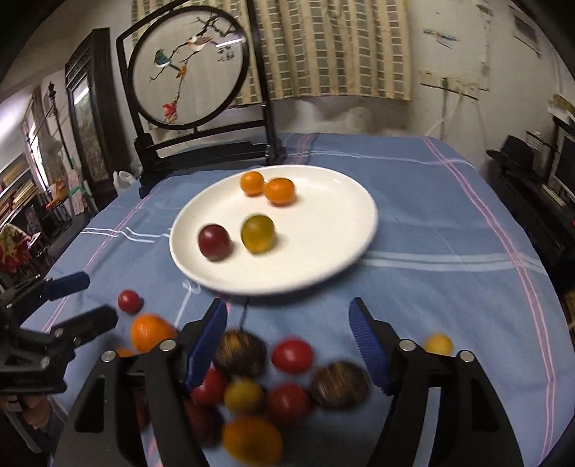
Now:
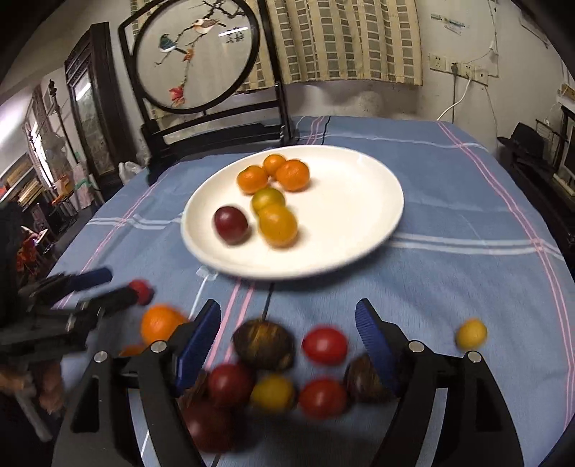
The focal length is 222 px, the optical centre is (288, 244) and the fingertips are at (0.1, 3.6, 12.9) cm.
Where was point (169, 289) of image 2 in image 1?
[156, 300]
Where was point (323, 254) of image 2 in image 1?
[298, 271]
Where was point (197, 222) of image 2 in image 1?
[183, 239]
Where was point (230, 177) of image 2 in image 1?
[217, 195]
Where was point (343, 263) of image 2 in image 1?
[315, 280]
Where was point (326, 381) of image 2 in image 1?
[291, 387]
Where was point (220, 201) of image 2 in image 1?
[207, 218]
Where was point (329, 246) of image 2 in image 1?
[304, 264]
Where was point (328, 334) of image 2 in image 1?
[296, 345]
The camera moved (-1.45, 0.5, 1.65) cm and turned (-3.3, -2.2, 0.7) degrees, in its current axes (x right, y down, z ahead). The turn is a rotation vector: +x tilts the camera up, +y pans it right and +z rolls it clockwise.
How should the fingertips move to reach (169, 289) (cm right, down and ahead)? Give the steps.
Same point in image 1: (156, 300)
Lens distortion: too large to triangulate
Estimated depth ~ 20.7 cm
Right of the camera ~ -12.6 cm
Down from the camera ~ 4.8 cm
Offset = (right, down, depth) - fingertips = (-12.6, 4.8, 20.7) - (0.1, 3.6, 12.9) = (-12.7, 1.2, 7.8) cm
Between the fingers? no
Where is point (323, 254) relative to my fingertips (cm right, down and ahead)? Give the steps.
Same point in image 1: (298, 271)
Lens distortion: too large to triangulate
Estimated depth ~ 20.4 cm
Right of the camera = (x - centre x) * depth / focal length = (323 - 288) * 20.4 / 222 = 3.2 cm
Down from the camera = (y - centre y) * depth / focal length = (254 - 244) * 20.4 / 222 = 0.9 cm
Offset = (right, down, depth) - fingertips = (3.2, 0.9, 20.4) - (0.1, 3.6, 12.9) = (3.1, -2.7, 7.5) cm
Between the fingers? no
